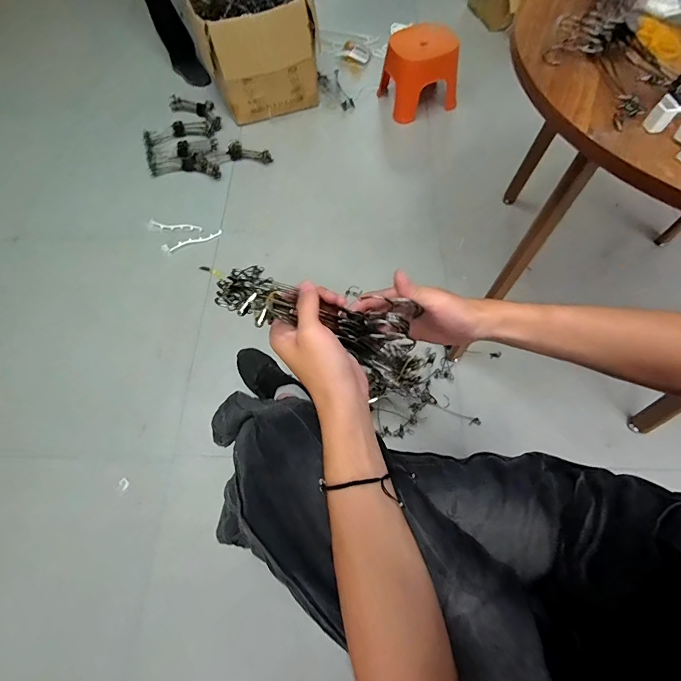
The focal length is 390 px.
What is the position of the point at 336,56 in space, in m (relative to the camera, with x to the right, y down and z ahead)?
(-0.016, -1.215, 1.644)

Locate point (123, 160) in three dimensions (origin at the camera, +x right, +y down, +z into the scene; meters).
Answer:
(-0.917, -0.759, 1.602)

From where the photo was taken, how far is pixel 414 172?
57.44 inches

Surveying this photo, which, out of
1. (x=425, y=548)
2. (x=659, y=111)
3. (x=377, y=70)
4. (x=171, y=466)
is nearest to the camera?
(x=425, y=548)

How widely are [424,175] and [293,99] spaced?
0.601 m

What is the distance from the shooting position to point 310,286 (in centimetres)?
37.6

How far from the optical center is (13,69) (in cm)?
161.7

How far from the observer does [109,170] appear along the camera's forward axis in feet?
5.175

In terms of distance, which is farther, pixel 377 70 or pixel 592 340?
pixel 377 70

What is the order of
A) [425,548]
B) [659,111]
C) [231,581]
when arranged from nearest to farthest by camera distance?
[425,548], [659,111], [231,581]

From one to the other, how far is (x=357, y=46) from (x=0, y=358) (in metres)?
1.842

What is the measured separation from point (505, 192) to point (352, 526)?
129.1cm

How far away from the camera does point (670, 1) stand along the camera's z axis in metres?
0.582

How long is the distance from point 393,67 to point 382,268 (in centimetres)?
77.8

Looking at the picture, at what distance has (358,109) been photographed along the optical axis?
155.9 centimetres

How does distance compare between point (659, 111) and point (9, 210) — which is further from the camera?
point (9, 210)

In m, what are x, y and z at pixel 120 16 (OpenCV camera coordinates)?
(-0.981, -1.443, 1.682)

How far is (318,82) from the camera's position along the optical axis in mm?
1536

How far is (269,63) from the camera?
1.400m

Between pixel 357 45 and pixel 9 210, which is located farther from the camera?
pixel 357 45

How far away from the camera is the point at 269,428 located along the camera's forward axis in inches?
15.33

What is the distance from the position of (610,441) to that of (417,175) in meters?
1.053

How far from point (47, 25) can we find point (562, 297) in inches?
98.43
